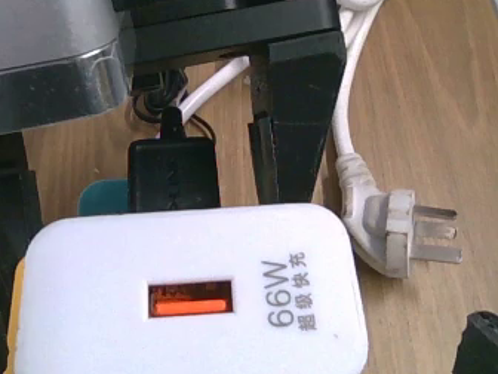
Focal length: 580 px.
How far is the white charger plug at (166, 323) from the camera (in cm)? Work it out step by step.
Actual size ≈ 5.0 cm
Edges: (16, 333), (364, 311)
Size in pixels = sqrt((364 - 16)^2 + (333 - 311)^2) = 349 px
Depth = focal length * actual size / size in pixels = 580 * 5.0 / 349 = 8.3 cm
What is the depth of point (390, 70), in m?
0.295
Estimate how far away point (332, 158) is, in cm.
26.6
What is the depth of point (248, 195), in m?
0.254
